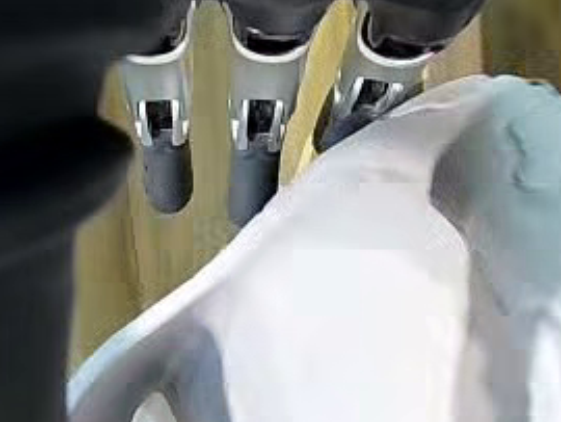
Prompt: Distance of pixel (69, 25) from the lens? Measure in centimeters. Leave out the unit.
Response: 5.2

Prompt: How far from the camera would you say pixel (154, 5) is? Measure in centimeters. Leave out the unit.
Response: 6.2

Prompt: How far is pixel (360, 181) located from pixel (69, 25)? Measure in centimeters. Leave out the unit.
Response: 8.9

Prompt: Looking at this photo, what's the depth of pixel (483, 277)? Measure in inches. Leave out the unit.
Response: 4.7

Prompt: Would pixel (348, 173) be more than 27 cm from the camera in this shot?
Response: Nope.

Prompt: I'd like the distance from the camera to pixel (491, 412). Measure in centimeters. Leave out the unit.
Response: 12.0

